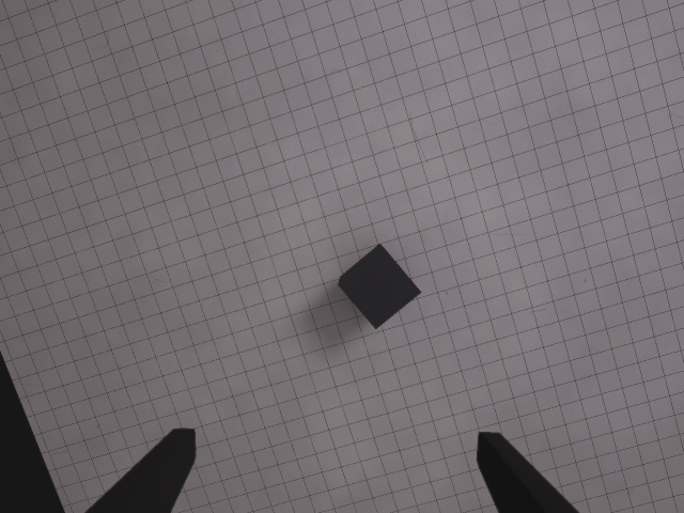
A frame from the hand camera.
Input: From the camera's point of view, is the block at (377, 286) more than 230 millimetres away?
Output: No
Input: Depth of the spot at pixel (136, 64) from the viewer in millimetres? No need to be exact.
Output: About 205 millimetres
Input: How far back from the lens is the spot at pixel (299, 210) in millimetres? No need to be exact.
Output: About 209 millimetres
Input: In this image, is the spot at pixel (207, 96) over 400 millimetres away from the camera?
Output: No
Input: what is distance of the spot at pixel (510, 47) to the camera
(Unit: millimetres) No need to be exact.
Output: About 198 millimetres
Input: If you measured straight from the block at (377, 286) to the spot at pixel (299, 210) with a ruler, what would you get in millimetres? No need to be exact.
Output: About 63 millimetres
